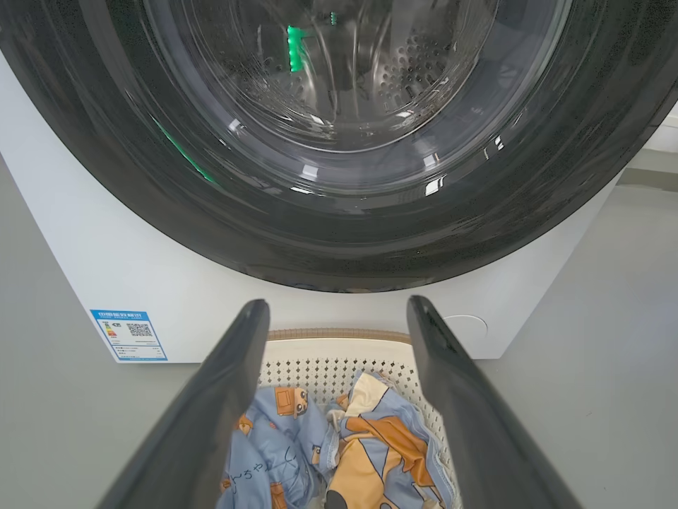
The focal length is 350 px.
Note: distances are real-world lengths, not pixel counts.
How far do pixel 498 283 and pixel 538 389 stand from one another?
0.223 meters

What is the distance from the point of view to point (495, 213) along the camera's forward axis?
12.00 inches

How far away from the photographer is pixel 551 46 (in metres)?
0.245

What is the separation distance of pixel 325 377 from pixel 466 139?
320 millimetres

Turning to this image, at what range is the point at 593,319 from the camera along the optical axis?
0.646 m

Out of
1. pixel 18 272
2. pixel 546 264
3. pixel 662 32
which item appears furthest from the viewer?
pixel 18 272

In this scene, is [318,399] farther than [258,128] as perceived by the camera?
Yes

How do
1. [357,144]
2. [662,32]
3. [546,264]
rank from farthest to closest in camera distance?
[546,264] → [357,144] → [662,32]

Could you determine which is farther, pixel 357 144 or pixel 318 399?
pixel 318 399

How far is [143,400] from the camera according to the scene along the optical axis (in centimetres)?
46.0

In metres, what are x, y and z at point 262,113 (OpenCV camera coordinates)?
(-0.067, -0.123, 0.301)

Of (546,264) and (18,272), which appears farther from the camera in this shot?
(18,272)

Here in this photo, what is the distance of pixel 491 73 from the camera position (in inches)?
11.21

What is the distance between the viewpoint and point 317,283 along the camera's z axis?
0.351 m

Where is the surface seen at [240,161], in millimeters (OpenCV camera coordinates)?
(-84, -79, 296)

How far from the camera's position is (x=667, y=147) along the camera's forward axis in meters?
1.251

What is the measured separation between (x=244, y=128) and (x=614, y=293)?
81.1 centimetres

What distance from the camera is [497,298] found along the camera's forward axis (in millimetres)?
439

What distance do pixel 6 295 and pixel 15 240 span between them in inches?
6.64

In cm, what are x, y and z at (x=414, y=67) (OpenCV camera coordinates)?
(6.6, -16.1, 29.2)

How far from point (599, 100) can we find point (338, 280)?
0.262 metres

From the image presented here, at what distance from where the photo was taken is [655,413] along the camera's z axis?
50.2 centimetres

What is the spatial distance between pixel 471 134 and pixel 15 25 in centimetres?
34.0
